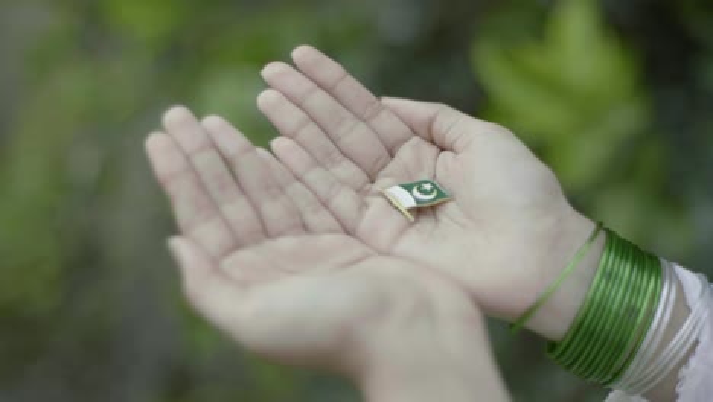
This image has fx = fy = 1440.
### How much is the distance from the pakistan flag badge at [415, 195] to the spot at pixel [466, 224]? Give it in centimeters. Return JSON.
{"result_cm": 2.7}

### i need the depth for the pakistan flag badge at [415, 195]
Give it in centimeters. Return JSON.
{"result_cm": 65.3}

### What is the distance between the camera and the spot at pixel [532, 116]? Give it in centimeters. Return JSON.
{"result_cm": 81.7}

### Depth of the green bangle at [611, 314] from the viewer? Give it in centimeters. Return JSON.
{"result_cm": 62.6}

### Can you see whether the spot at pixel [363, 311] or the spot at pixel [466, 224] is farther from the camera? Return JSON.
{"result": "spot at pixel [466, 224]"}

